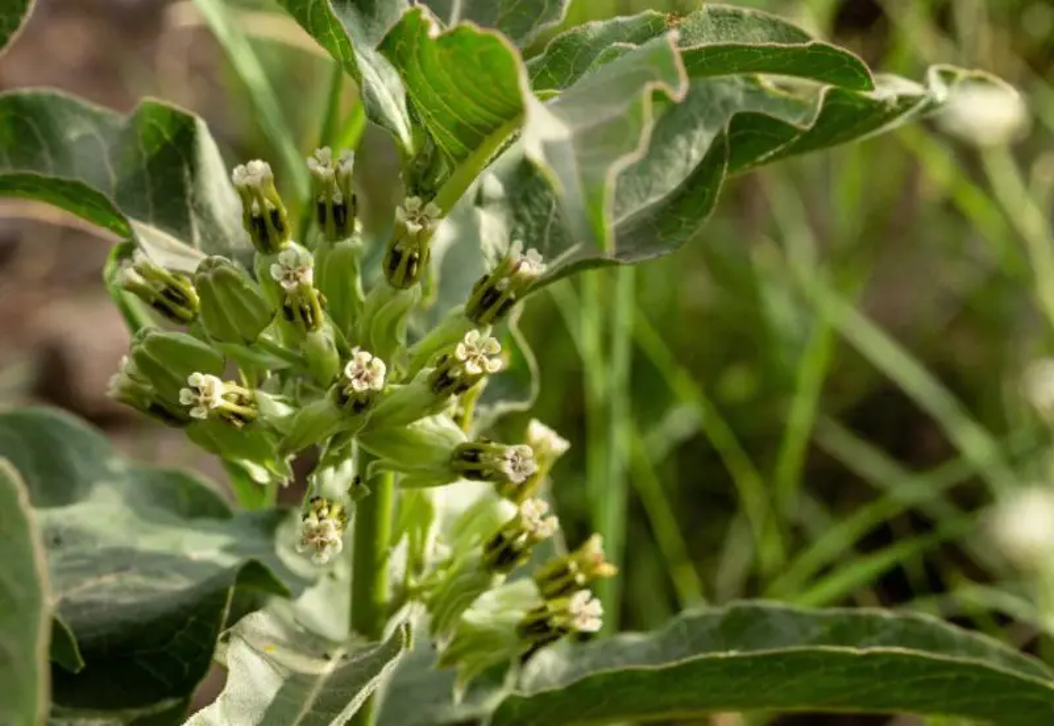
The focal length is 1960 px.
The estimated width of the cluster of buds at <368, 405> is 1.5 in.
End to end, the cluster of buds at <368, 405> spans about 2.5 in.
